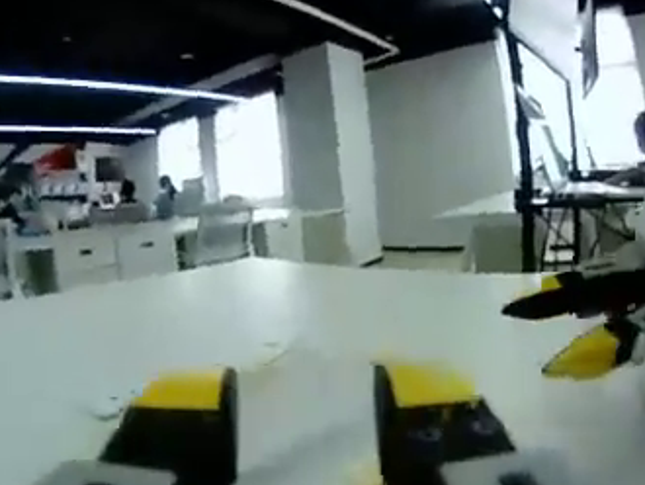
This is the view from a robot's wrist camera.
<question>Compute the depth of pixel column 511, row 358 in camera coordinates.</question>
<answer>About 42.0 cm.</answer>
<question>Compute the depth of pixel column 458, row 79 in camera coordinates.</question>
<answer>About 459.5 cm.</answer>
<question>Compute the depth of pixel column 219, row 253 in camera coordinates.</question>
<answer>About 273.0 cm.</answer>
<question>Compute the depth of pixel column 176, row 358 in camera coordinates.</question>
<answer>About 49.5 cm.</answer>
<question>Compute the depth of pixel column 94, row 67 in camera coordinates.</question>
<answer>About 403.6 cm.</answer>
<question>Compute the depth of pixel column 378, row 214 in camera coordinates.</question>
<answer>About 539.8 cm.</answer>
